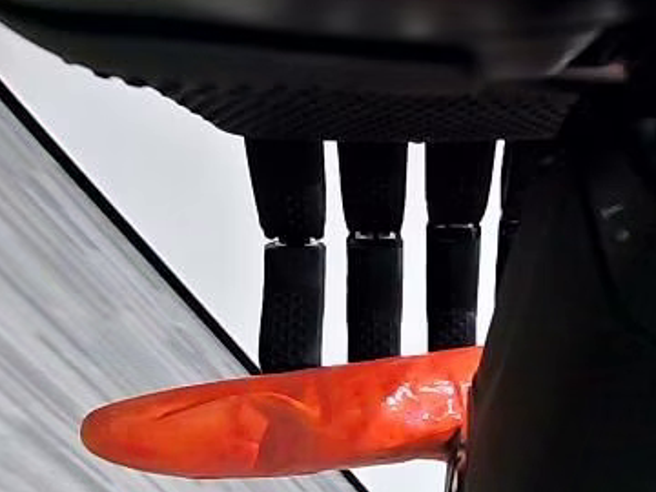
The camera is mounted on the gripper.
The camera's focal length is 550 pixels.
Q1. Estimate the distance between the camera and point (558, 283).
A) 0.3 inches
B) 2.2 inches
C) 0.5 inches
D) 1.1 inches
A1. B

Q2. Is point (443, 420) nearer to the camera than point (299, 310), or the other way round?
A) point (443, 420)
B) point (299, 310)
A2. A

Q3. Answer this for the image: point (243, 88) closer to the camera than point (365, 421)?
A) Yes
B) No
A3. A

Q4. What's the distance between point (243, 88) and point (558, 283)?
A) 0.4 inches
B) 0.9 inches
C) 1.9 inches
D) 4.1 inches
A4. C

Q5. Can you estimate how far point (66, 469) is from point (443, 420)?
A) 95.7 inches
B) 46.1 inches
A5. B

Q6. Does point (66, 469) appear closer to the camera than point (104, 443) in this picture?
A) No
B) Yes
A6. A

